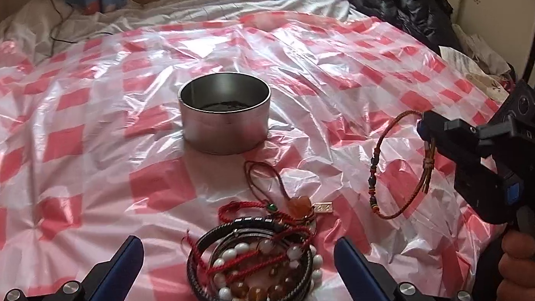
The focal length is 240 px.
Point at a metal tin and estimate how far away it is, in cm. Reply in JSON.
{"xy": [216, 102], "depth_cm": 27.2}
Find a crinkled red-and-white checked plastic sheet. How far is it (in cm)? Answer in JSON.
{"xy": [65, 156], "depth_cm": 22.2}
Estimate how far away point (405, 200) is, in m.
0.186
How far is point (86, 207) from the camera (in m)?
0.191
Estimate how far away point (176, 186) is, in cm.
21.0
